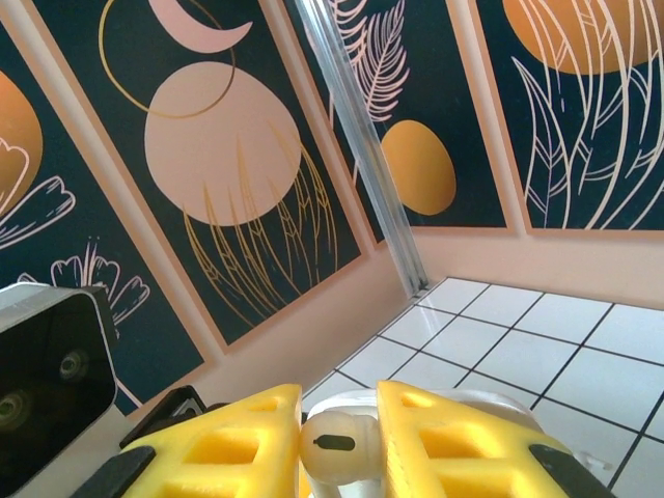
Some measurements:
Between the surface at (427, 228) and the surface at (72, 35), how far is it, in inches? 24.9 in
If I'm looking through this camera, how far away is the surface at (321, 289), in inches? 30.0 in
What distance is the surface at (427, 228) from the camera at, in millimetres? 794 mm
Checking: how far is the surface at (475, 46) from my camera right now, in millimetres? 543 mm
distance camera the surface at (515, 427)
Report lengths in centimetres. 6.8 cm
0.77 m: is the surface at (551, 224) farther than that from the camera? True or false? False
